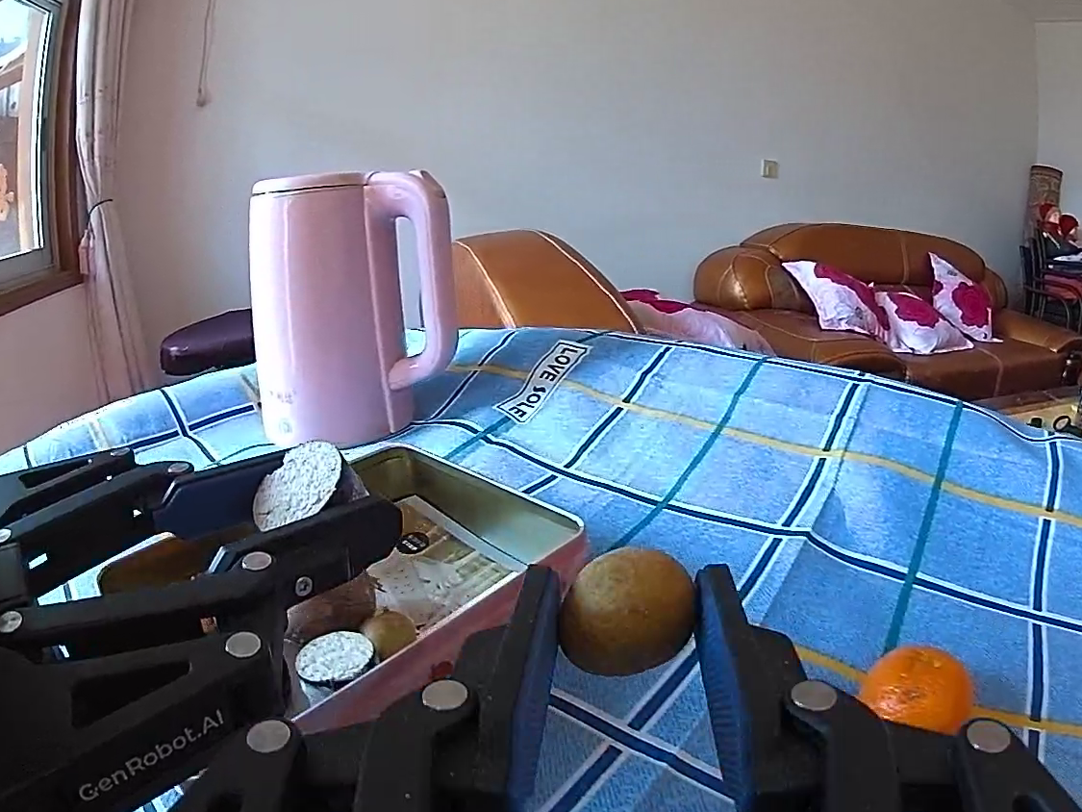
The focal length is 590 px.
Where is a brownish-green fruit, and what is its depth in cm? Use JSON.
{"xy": [627, 610], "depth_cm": 10.9}
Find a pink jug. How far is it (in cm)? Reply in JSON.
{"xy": [328, 324], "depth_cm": 40.2}
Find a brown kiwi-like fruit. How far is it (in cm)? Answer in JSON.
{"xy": [387, 628], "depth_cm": 21.7}
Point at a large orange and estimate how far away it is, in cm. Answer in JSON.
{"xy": [921, 689], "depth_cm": 17.7}
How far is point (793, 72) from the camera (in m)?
2.448
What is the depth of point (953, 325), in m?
2.419
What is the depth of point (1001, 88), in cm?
291.7
